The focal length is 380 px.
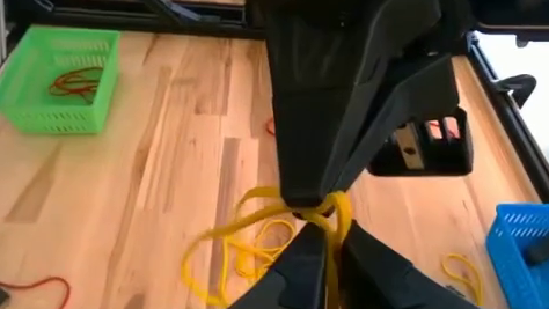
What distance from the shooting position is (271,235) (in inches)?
15.86

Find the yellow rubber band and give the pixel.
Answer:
(343, 211)

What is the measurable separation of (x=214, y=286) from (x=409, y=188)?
0.258 metres

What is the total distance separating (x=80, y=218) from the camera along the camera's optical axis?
1.324ft

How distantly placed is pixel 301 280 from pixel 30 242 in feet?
1.333

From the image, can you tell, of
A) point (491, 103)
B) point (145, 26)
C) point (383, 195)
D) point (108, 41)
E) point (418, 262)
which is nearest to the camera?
point (418, 262)

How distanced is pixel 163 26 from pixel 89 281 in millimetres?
417

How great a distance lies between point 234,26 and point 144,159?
28.7 cm

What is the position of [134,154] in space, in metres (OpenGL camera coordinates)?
(-0.167, -0.001, -0.463)

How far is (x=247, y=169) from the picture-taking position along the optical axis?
45.8 centimetres

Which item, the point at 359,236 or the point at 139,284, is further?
the point at 139,284

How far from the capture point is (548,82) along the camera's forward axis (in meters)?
2.091

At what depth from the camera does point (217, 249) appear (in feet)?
1.275

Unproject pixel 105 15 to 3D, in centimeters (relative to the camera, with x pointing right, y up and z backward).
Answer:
(-26.6, 22.0, -62.1)

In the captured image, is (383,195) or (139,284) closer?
(139,284)

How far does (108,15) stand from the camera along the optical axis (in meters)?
0.622

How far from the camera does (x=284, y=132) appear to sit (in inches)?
4.31

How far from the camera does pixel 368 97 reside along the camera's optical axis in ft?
0.355
